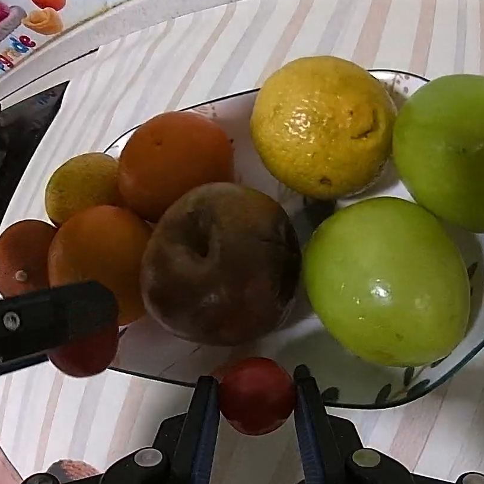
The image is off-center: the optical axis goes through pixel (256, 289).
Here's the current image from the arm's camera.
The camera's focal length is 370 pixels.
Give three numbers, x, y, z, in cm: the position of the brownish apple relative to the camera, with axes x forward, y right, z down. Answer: 12.1, -1.1, -0.7
